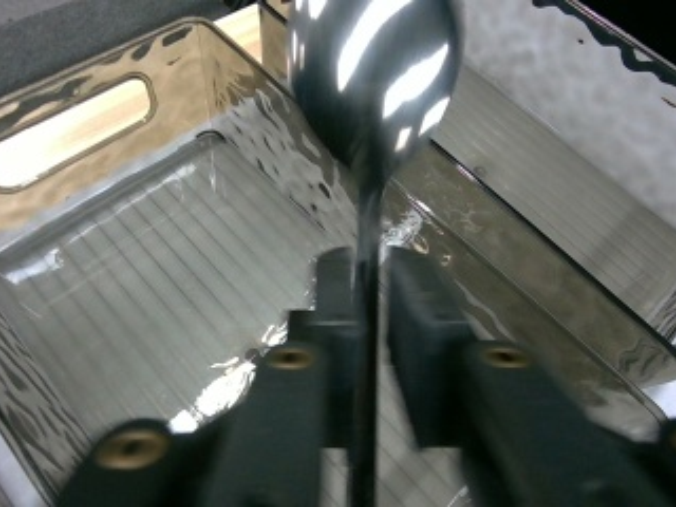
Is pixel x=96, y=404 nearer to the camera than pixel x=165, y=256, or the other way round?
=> Pixel x=96, y=404
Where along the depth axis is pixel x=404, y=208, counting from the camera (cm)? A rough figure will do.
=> 19 cm
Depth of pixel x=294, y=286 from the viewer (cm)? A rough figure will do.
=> 24 cm
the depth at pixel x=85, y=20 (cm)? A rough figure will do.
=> 128 cm
